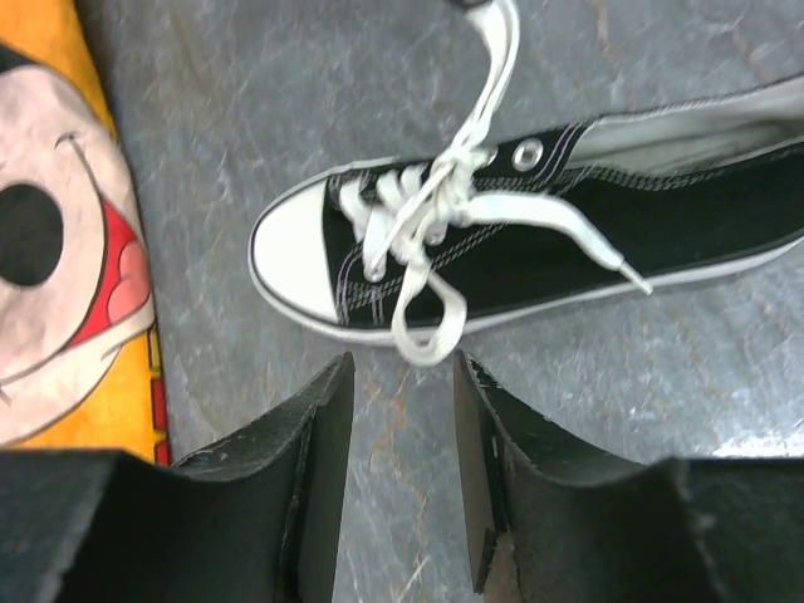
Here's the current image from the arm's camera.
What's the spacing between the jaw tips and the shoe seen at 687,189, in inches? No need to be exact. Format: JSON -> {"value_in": 5}
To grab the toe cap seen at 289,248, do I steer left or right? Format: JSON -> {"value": "left"}
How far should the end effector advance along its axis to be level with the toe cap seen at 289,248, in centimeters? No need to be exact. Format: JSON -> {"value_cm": 9}
